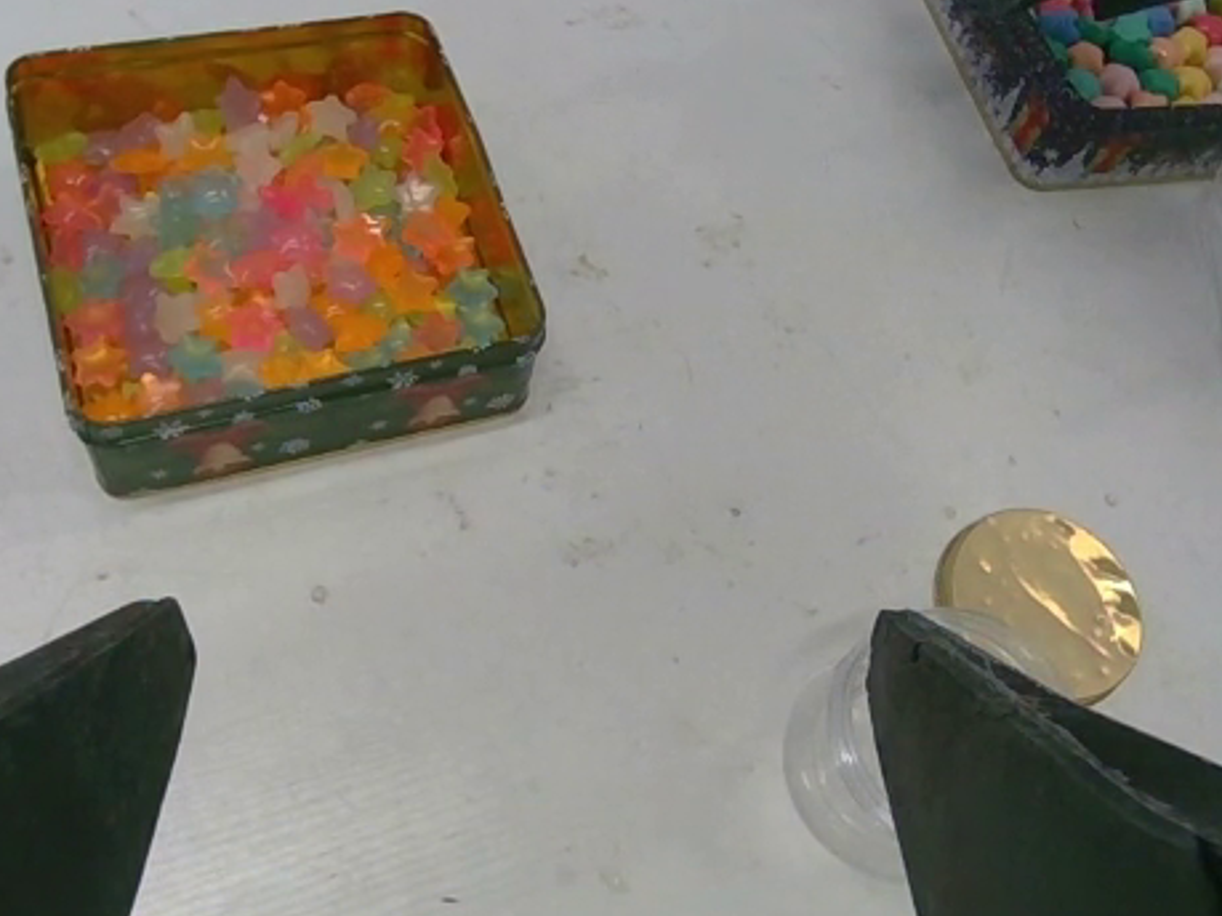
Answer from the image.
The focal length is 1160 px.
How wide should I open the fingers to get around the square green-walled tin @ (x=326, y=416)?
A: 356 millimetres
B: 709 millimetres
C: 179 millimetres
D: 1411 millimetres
C
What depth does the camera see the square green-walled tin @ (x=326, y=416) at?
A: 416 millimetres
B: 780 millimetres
A
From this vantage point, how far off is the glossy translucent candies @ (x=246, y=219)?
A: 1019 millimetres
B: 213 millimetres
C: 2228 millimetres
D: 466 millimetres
D
